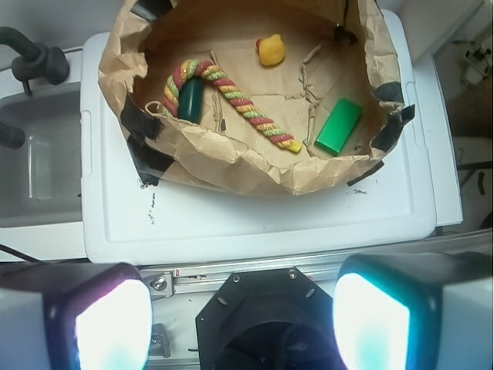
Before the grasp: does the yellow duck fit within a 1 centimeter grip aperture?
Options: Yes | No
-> No
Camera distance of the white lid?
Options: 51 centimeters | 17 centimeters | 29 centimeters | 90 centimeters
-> 29 centimeters
